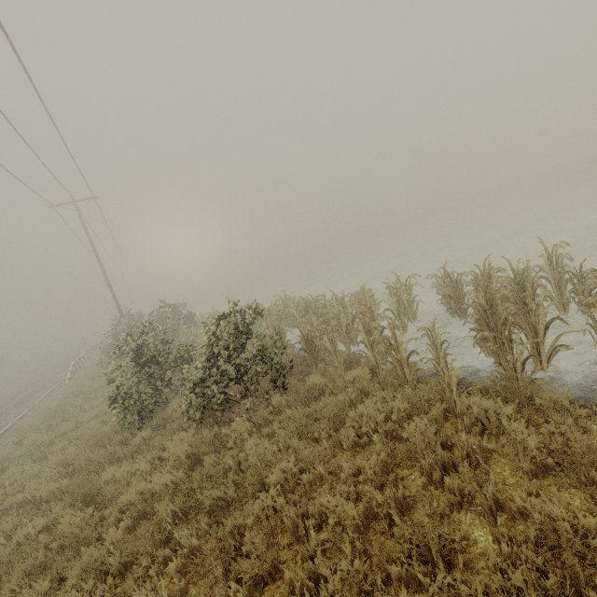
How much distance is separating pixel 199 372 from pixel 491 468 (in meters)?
6.61

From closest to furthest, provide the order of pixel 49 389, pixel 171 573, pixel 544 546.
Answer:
pixel 544 546 < pixel 171 573 < pixel 49 389

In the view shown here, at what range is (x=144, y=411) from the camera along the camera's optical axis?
8930 millimetres

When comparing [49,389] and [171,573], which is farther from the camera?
[49,389]

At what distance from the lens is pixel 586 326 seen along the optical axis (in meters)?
6.62

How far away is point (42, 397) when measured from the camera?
66.7 ft

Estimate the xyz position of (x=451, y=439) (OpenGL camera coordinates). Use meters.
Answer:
(2.32, -2.15, -4.54)

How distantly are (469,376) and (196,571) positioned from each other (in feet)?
19.0

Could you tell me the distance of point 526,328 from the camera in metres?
5.47

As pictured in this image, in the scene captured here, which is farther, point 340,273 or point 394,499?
point 340,273

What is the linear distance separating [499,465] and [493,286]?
4.21m

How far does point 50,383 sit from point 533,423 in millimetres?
32402

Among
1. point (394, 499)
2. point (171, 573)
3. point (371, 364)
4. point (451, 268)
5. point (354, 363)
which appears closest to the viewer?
point (394, 499)

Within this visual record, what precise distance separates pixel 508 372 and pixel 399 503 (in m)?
2.62

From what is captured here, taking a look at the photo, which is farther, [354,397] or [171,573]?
[354,397]

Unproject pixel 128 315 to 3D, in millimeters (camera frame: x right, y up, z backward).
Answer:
(-12520, -1269, -21953)

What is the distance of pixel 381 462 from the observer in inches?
171

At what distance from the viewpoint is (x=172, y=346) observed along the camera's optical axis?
31.6ft

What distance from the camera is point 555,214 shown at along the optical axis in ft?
67.7

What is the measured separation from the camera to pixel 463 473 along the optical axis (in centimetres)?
369
